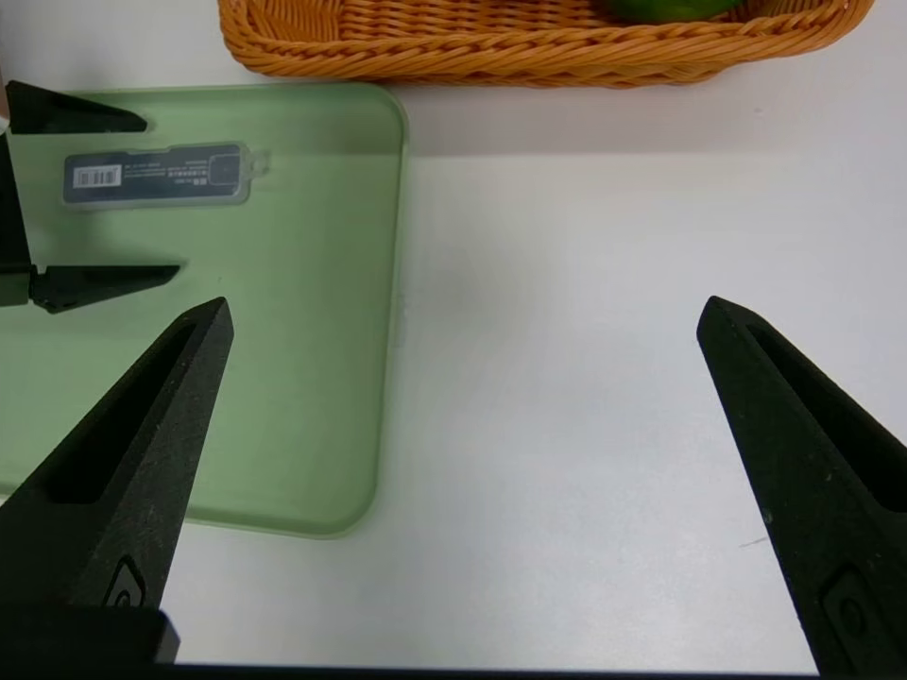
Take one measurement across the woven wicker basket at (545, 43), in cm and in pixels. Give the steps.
True size ≈ 27.3 cm
Opposite edges: (227, 43), (829, 43)
Apparent size = 829 - 227 = 602 px
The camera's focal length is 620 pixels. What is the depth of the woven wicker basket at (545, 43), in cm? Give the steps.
Distance = focal length × true size / apparent size = 620 × 27.3 / 602 = 28.1 cm
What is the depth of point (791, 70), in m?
0.338
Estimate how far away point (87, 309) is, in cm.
39.7
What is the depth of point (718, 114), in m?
0.343
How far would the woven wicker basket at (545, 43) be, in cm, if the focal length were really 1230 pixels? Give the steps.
Distance = focal length × true size / apparent size = 1230 × 27.3 / 602 = 55.8 cm
